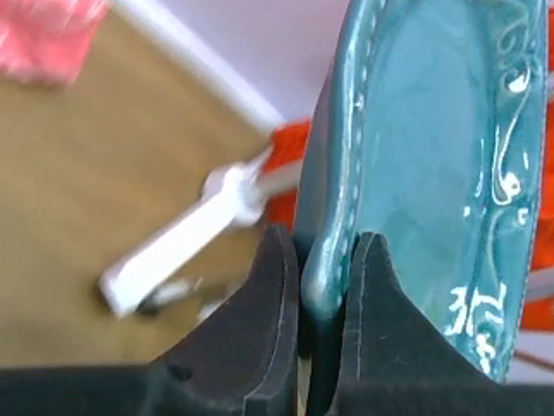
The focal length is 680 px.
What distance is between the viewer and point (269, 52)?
2.317 feet

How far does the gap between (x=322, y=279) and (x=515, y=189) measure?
170 mm

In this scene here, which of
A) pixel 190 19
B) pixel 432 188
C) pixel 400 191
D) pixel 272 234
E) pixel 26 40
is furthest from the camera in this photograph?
pixel 190 19

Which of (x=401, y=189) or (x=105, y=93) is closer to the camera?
(x=401, y=189)

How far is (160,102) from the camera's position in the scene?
2.070 feet

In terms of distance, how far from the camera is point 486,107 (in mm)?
234

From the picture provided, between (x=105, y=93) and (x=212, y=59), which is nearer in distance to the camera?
(x=105, y=93)

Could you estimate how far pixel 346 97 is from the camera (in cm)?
11.3

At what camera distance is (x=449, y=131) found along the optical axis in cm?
21.2

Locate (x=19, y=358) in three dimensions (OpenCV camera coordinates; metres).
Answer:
(-0.161, 0.094, 0.456)

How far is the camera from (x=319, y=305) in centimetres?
10.2

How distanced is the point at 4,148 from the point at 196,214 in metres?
0.17

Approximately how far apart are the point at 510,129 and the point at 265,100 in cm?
53.4

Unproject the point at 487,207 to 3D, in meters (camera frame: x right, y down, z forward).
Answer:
(0.080, 0.000, 0.250)

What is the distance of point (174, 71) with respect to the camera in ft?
2.16

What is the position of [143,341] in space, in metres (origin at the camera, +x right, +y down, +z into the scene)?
(-0.099, 0.100, 0.536)

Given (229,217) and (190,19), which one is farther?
(190,19)

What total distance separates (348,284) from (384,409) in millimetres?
77

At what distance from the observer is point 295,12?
0.66 metres

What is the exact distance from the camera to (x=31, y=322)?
1.537 ft

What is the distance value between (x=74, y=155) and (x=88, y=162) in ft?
0.04

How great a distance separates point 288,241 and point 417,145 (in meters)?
0.08

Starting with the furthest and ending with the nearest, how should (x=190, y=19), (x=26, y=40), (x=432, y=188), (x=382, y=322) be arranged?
1. (x=190, y=19)
2. (x=26, y=40)
3. (x=432, y=188)
4. (x=382, y=322)
